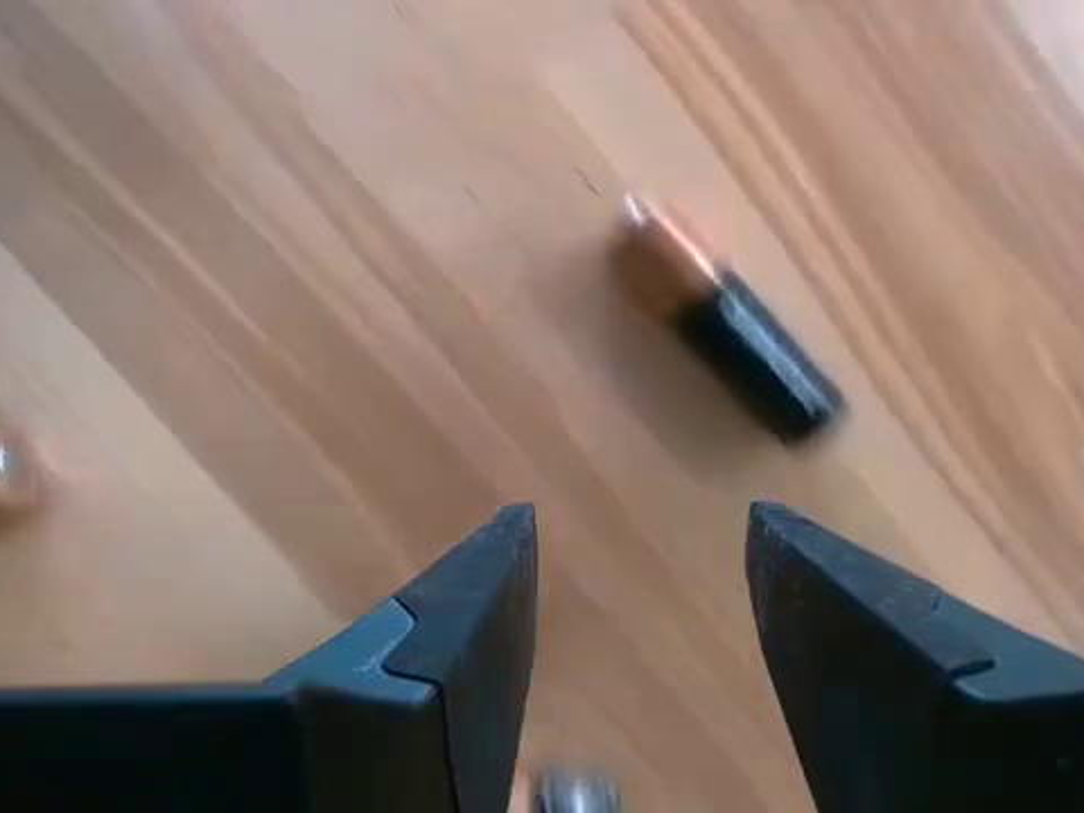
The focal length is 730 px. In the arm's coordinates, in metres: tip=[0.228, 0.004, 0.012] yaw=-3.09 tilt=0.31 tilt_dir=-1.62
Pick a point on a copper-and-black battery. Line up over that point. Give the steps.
Copper-and-black battery: at (687, 283)
Where the gripper would land: (636, 503)
Error right in the picture ~ 0.008 m
Error up in the picture ~ 0.039 m
Picture right, in the arm's axes = (cos(yaw), sin(yaw)) = (cos(-3.09), sin(-3.09)) = (-0.999, -0.052)
Picture up, in the arm's axes = (-sin(yaw), cos(yaw)) = (0.052, -0.999)
Move = error right * picture right + error up * picture up = 0.008 * (-0.999, -0.052) + 0.039 * (0.052, -0.999) = (-0.006, -0.039) m
Target = tip + move = (0.228, 0.004) + (-0.006, -0.039) = (0.222, -0.035) m
Distance to move = sqrt((-0.006)**2 + (-0.039)**2) = 0.039 m
Lined up before moving (within 0.02 m)? 0.039 >= 0.02, so no
